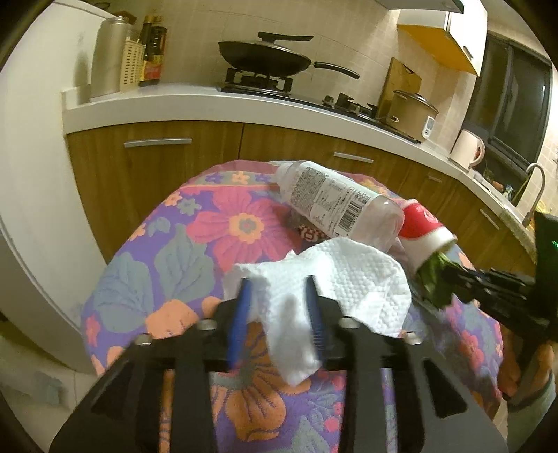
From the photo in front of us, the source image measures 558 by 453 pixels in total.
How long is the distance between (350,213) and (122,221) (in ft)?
1.660

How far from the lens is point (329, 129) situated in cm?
44.1

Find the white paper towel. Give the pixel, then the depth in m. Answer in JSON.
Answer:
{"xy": [324, 278], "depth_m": 0.129}

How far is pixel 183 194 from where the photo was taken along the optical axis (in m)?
0.247

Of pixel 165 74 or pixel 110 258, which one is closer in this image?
pixel 110 258

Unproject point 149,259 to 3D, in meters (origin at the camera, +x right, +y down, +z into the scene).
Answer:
(-0.118, 0.026, 0.169)

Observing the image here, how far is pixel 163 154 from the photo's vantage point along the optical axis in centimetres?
36.6

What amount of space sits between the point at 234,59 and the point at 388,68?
0.960 metres

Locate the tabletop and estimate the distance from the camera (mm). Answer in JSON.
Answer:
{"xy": [195, 265], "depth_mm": 180}

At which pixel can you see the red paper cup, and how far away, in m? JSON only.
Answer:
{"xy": [422, 226], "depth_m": 0.209}

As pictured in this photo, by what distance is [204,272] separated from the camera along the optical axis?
177 mm

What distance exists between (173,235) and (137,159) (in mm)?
279

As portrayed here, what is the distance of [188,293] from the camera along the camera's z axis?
0.518ft

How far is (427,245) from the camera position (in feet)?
0.650

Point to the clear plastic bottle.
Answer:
[335,202]

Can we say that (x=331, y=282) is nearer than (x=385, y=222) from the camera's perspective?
Yes

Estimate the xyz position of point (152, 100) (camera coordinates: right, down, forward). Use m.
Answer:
(-0.226, -0.232, 0.282)

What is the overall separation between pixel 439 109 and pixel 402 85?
1.242 ft

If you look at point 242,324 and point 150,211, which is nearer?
point 242,324

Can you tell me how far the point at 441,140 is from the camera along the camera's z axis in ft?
3.543

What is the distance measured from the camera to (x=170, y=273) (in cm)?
16.6
